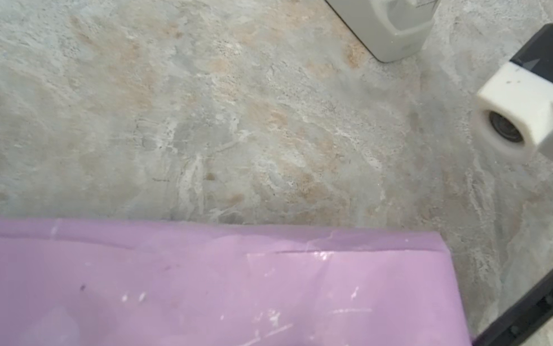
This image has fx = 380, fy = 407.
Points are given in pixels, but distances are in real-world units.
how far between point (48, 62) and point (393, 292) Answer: 21.0 centimeters
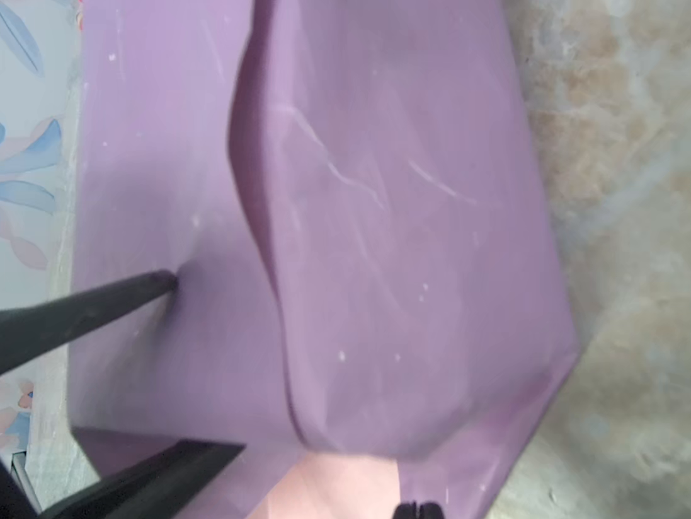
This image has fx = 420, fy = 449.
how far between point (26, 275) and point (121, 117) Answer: 60.4 centimeters
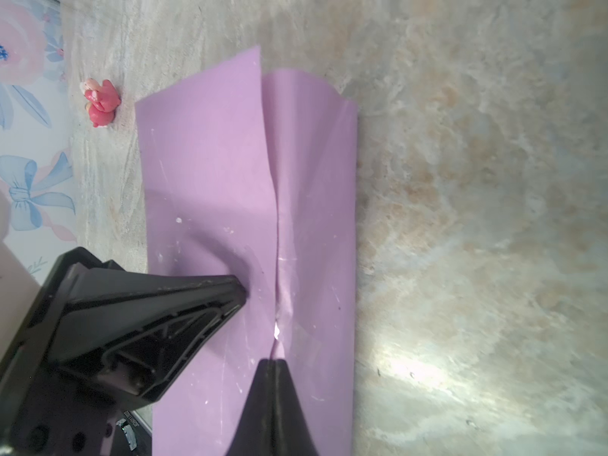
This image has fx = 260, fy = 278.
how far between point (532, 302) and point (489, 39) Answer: 12.1 centimeters
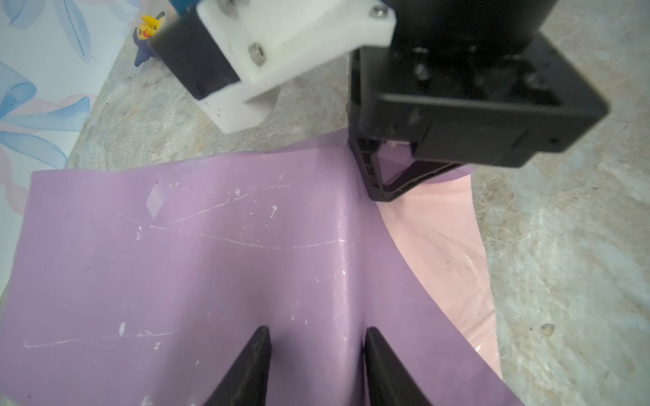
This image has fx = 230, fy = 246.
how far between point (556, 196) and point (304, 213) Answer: 15.9 centimeters
